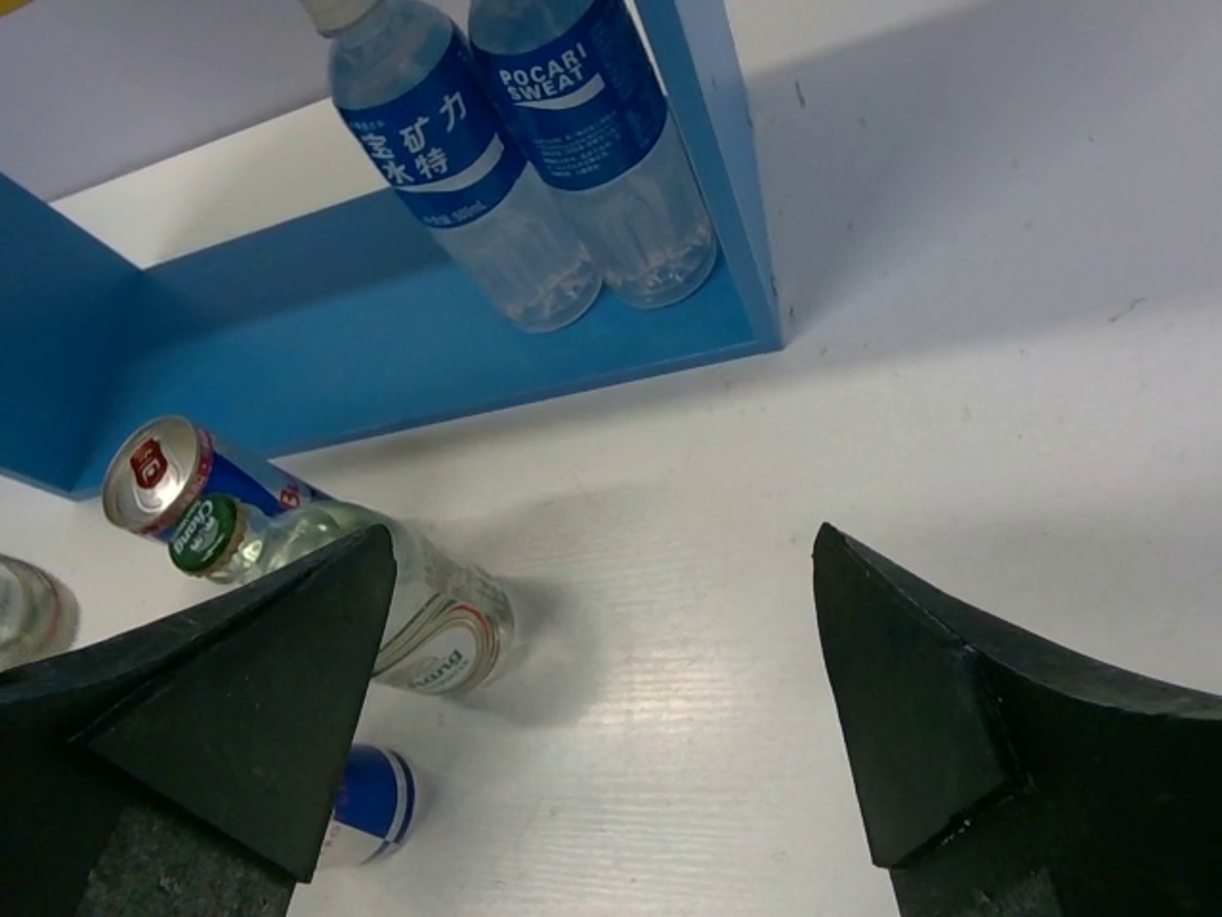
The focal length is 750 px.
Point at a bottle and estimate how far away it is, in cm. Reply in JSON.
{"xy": [409, 96], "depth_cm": 29.1}
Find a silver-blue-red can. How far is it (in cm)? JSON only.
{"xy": [172, 463], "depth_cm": 31.0}
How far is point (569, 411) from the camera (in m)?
0.414
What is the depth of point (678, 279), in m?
0.391
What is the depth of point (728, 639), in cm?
33.4
